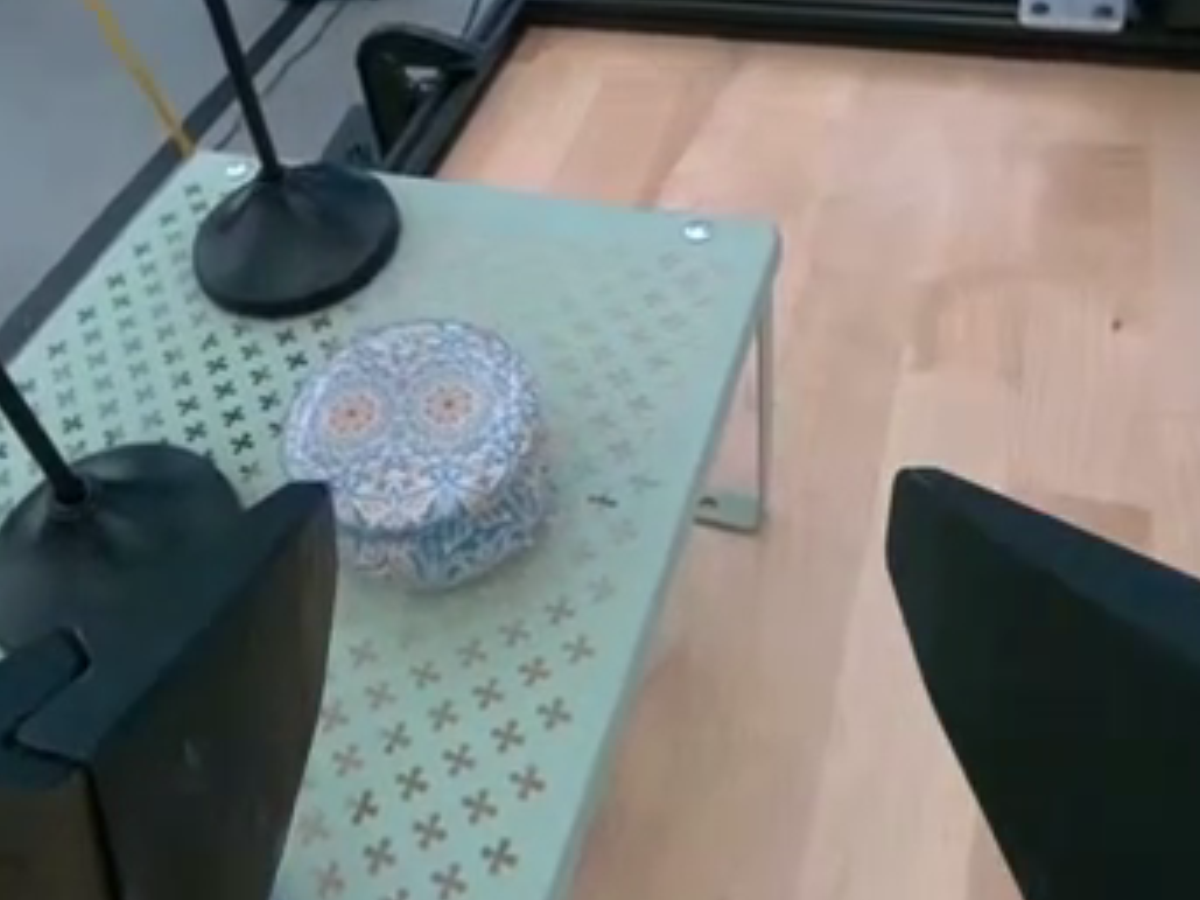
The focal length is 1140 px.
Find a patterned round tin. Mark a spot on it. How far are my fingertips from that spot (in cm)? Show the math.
Where the fingertips would meet: at (604, 514), depth ≈ 11.0 cm
Patterned round tin: at (414, 421), depth ≈ 27.0 cm
Forward = object depth − fingertip depth = 27.0 − 11.0 = 16.0 cm
Right of the fingertips ≈ -3.0 cm
Down from the fingertips ≈ 0.6 cm
Total distance = √(forward² + right² + down²) = √(16.0² + (-3.0)² + 0.6²) = 16.3 cm
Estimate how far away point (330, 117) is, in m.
2.217
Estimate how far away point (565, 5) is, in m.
0.686
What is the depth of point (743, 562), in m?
0.420
